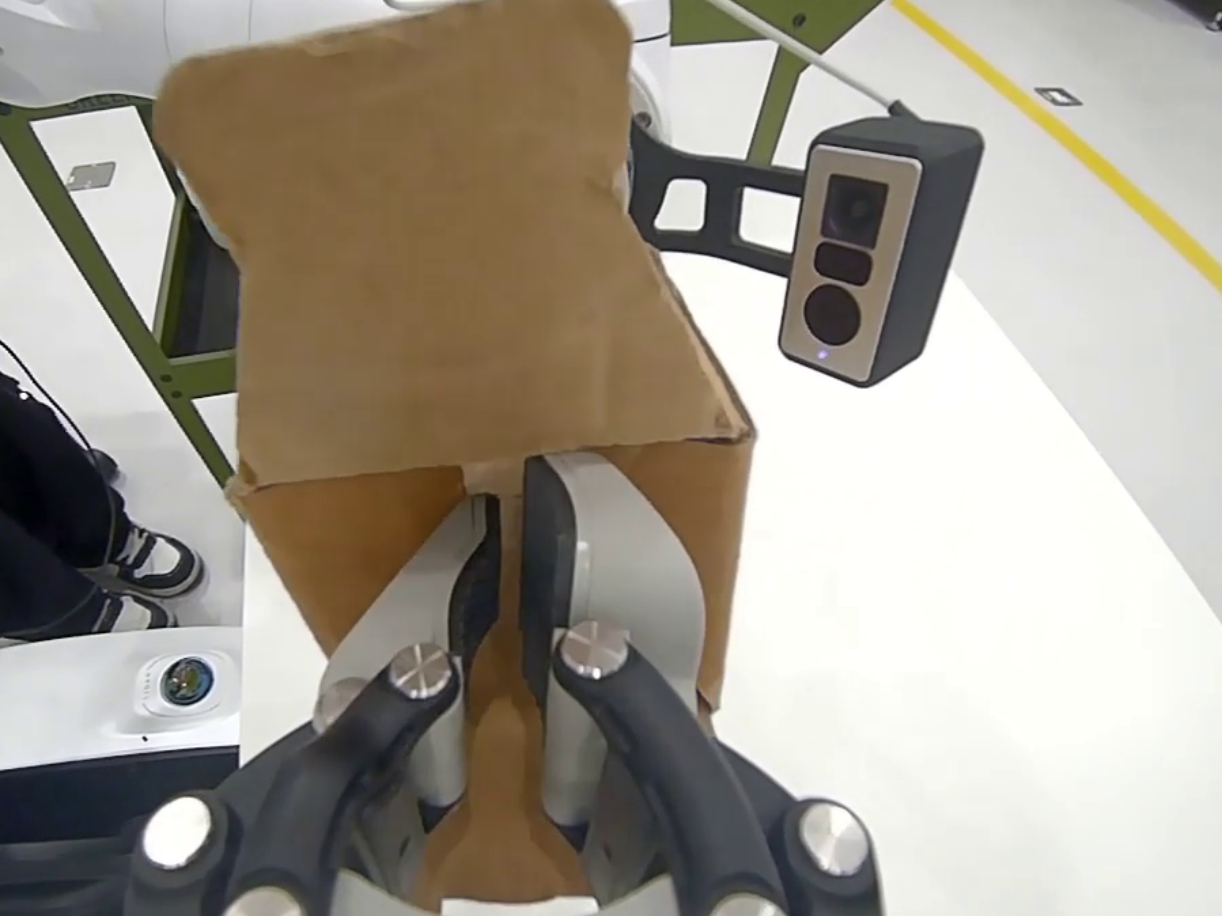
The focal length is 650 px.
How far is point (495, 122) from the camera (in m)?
0.09
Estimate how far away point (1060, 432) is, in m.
0.45
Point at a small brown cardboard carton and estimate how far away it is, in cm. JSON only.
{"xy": [454, 302], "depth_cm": 9.6}
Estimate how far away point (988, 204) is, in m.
1.65
